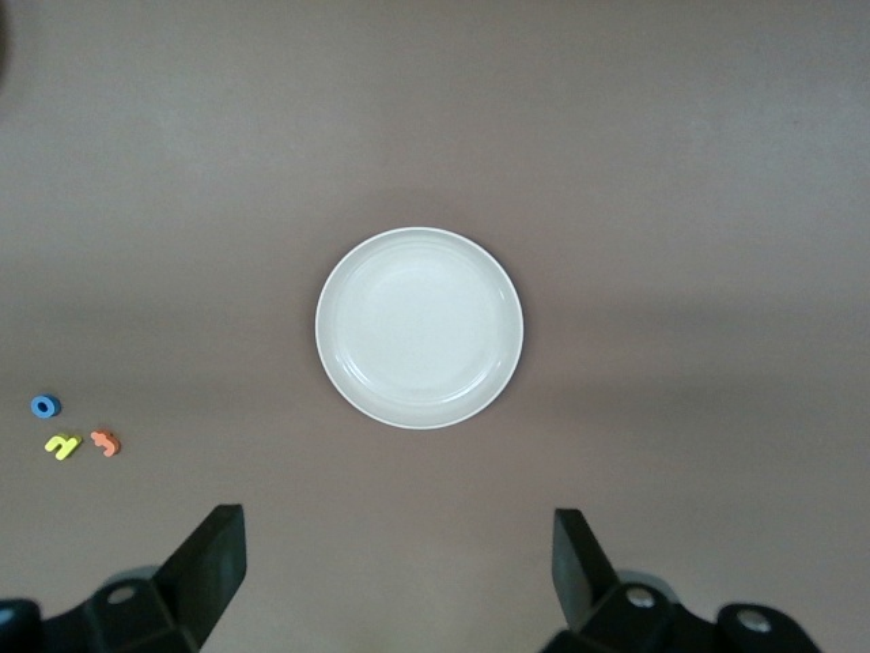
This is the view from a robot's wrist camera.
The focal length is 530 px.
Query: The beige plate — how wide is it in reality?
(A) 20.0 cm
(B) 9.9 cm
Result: (A) 20.0 cm
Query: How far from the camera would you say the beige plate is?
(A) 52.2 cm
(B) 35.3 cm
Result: (A) 52.2 cm
